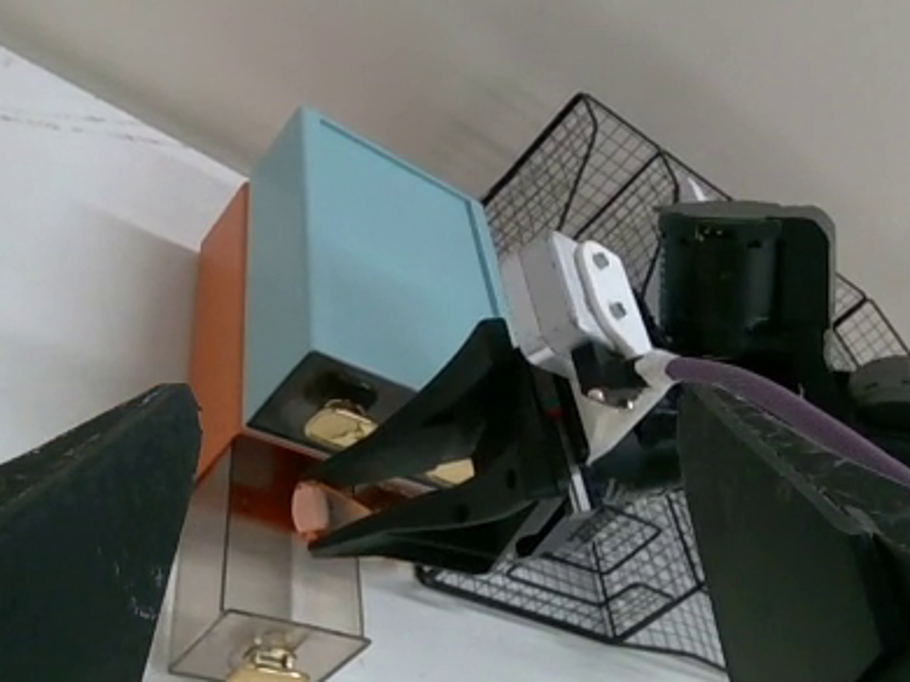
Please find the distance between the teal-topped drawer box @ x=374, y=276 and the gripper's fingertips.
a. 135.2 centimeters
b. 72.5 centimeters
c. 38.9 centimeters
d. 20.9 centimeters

c

